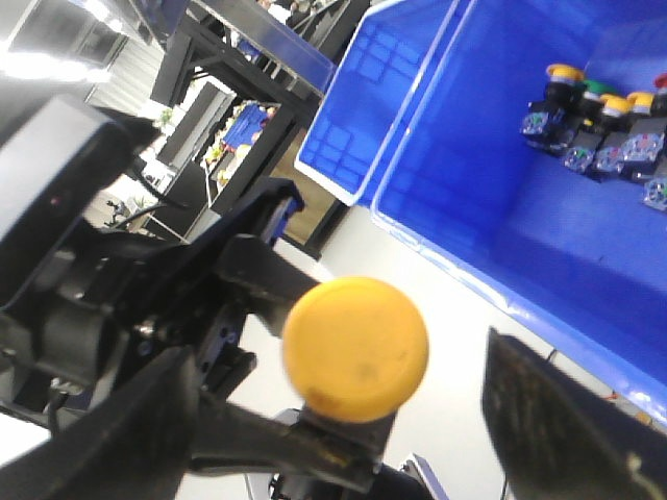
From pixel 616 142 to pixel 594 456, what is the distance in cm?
47.9

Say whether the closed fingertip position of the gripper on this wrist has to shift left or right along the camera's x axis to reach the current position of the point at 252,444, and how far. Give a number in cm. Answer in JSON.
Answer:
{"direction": "left", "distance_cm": 2.8}

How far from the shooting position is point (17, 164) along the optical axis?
6.78 inches

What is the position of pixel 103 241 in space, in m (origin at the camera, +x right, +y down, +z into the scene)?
(-0.095, 0.001, 0.215)

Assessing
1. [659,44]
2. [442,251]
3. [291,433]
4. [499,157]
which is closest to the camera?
[291,433]

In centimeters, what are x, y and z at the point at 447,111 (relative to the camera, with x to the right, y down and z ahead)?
(12.9, -13.9, 56.8)

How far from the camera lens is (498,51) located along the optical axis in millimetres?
565

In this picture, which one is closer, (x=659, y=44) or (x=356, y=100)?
(x=659, y=44)

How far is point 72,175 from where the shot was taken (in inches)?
6.85

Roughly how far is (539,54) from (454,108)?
11.4cm

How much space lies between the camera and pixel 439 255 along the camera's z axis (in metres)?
0.421

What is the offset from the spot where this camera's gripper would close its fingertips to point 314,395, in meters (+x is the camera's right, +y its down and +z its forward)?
(-0.007, 0.007, 0.011)

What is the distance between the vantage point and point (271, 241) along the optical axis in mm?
234

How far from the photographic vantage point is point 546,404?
0.086 metres

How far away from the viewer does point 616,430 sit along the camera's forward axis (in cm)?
7.5

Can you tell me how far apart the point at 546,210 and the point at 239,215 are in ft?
1.433

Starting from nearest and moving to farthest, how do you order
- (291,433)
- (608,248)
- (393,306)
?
1. (393,306)
2. (291,433)
3. (608,248)

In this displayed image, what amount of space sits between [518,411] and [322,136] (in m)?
0.918

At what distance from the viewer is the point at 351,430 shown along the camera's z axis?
169mm

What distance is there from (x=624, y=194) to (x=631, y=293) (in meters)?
0.099

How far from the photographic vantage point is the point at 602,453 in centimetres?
7.0

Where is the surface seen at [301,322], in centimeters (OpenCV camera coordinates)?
(-0.8, 2.2, 13.6)

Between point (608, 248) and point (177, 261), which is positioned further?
point (608, 248)

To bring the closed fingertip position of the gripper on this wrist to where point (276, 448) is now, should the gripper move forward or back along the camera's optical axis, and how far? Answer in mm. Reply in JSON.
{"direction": "forward", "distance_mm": 47}

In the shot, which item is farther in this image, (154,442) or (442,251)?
(442,251)

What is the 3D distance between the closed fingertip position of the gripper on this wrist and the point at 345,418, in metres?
0.016

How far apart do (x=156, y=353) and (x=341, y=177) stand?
0.840m
